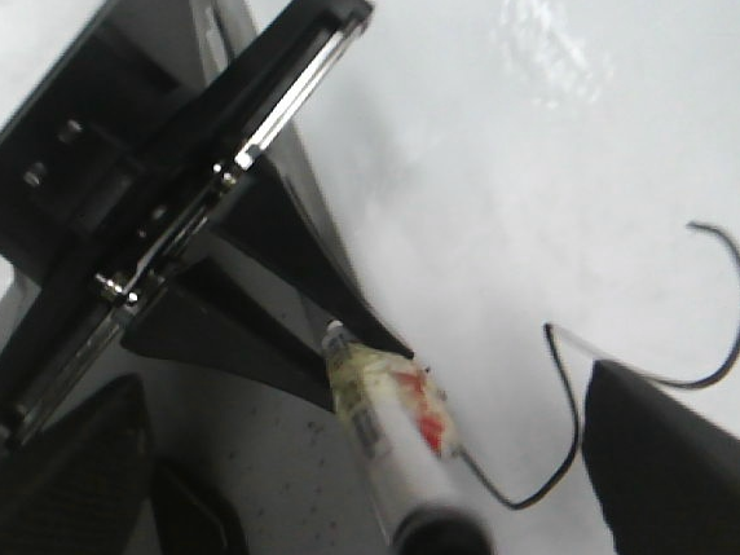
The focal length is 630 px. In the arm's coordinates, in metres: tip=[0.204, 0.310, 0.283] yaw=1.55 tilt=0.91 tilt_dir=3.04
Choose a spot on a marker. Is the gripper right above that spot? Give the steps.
Marker: pixel (397, 444)
Spot straight below the gripper: (368, 429)
Offset right in the image ≈ 0.005 m
Offset up in the image ≈ -0.004 m
Image right, in the arm's axes = (cos(yaw), sin(yaw)) = (cos(1.55), sin(1.55)) = (0.021, 1.000)
Image up, in the arm's axes = (-sin(yaw), cos(yaw)) = (-1.000, 0.021)
Move = offset right · image right + offset up · image up = 0.005 · (0.021, 1.000) + (-0.004) · (-1.000, 0.021) = (0.004, 0.005) m
New position = tip + move = (0.204, 0.310) + (0.004, 0.005) = (0.208, 0.315) m
Length of the move = √(0.004² + 0.005²) = 0.006 m
Lined up (within 0.02 m)? 0.006 < 0.02, so yes
